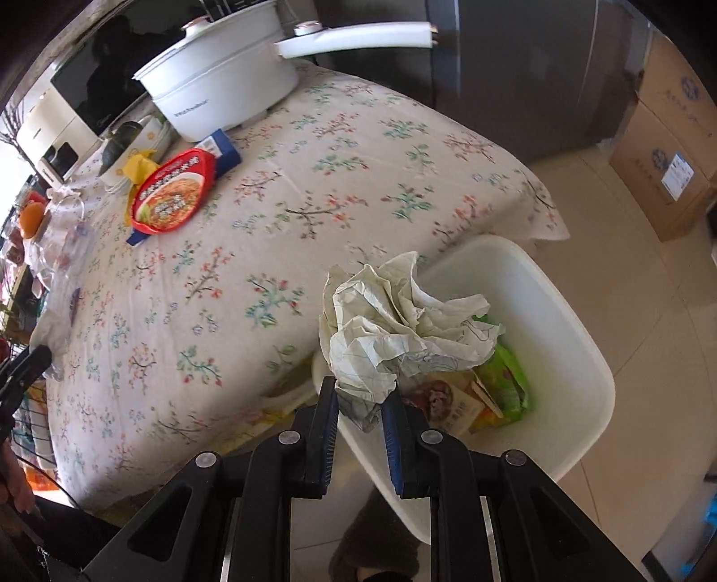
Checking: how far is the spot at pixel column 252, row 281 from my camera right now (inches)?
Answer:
7.9 in.
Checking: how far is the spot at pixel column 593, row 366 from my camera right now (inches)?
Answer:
7.2 in.
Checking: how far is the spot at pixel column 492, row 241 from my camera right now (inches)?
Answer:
8.9 in.
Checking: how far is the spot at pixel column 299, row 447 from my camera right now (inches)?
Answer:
2.9 in.
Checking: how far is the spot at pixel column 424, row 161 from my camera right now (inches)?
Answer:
8.4 in.
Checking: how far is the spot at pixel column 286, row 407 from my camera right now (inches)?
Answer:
12.0 in.
